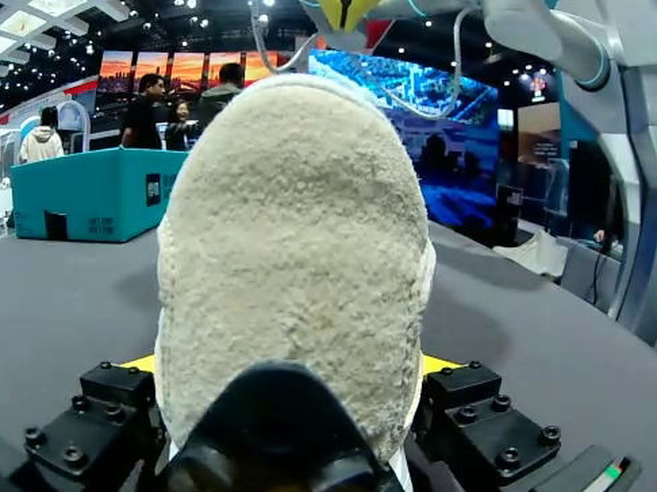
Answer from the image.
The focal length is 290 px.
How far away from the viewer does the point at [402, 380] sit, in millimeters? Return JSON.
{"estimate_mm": 64}
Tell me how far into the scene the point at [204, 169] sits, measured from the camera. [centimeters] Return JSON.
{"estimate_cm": 6.0}
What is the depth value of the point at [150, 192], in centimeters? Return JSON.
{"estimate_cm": 41.0}
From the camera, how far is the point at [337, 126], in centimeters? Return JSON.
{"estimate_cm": 6.3}
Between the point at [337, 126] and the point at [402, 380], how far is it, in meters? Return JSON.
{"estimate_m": 0.063}
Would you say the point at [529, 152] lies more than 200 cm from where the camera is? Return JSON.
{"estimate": true}
